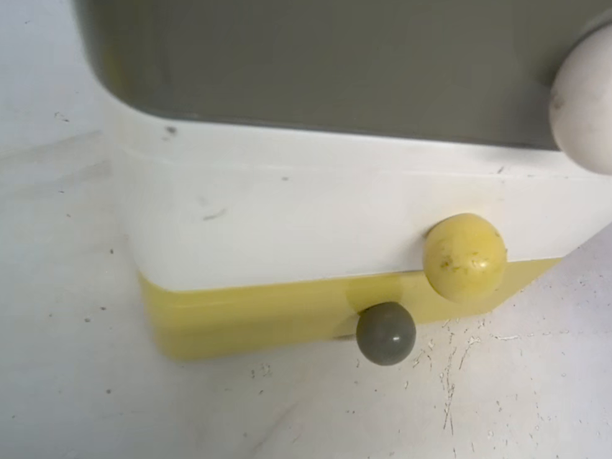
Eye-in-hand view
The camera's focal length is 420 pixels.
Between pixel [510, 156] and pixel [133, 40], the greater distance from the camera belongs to pixel [510, 156].
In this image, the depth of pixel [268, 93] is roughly 3.4 inches.
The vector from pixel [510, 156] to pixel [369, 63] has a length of 2.1 inches.
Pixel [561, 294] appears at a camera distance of 11.0 inches.
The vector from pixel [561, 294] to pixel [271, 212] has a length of 10.3 inches.
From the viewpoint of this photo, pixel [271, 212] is 4.6 inches away.
